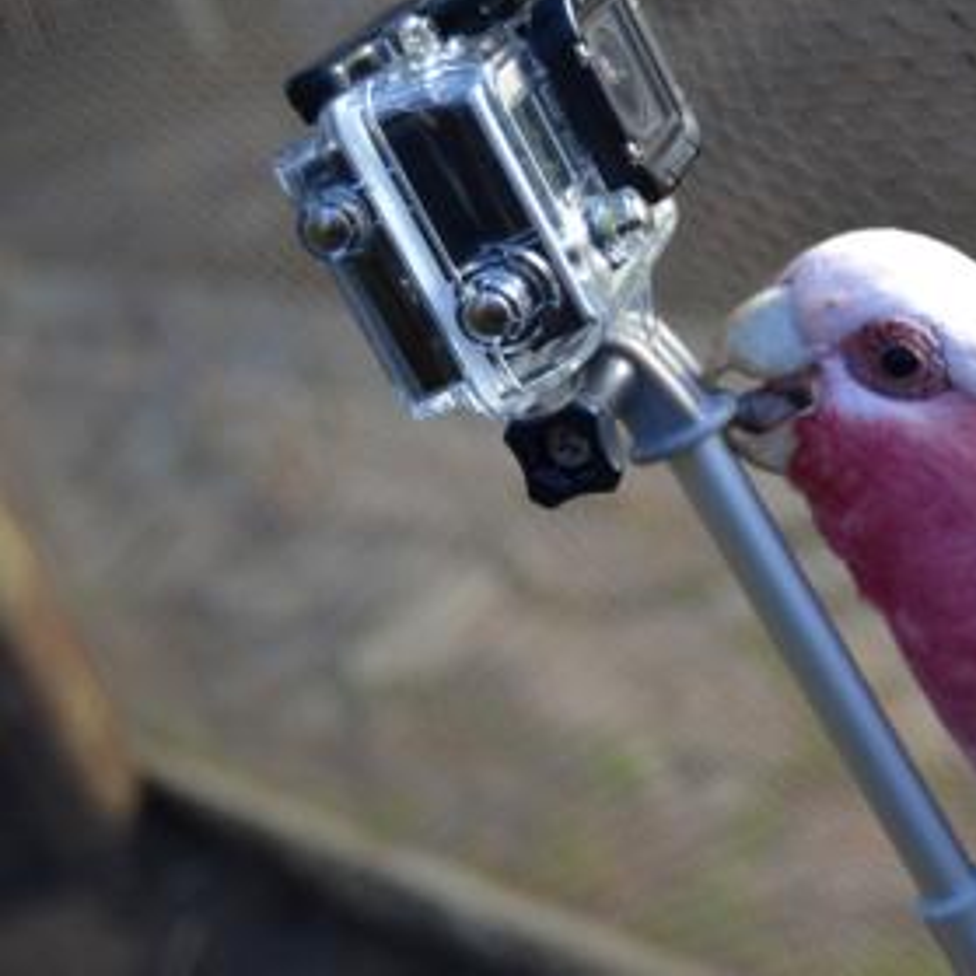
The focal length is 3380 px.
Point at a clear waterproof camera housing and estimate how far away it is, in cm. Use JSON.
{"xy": [494, 180], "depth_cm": 51.7}
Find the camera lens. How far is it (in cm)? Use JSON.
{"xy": [624, 71], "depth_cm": 53.6}
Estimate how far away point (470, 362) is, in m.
0.522
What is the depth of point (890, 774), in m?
0.573
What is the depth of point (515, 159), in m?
0.516
